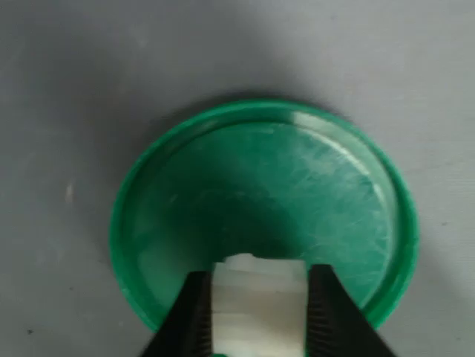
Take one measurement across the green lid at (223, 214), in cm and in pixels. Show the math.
Real span ≈ 9.1 cm
Endpoints: (112, 216), (415, 213)
Span in the image = √((415 - 112)² + (216 - 213)²) = 303 px
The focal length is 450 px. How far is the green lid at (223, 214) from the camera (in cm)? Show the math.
Depth = focal length × real span / span in the image = 450 × 9.1 / 303 = 13.5 cm
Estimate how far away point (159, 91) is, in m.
0.13
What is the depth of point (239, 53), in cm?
12.1
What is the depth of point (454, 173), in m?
0.13
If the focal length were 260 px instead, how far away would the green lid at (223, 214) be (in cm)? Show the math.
Depth = focal length × real span / span in the image = 260 × 9.1 / 303 = 7.8 cm
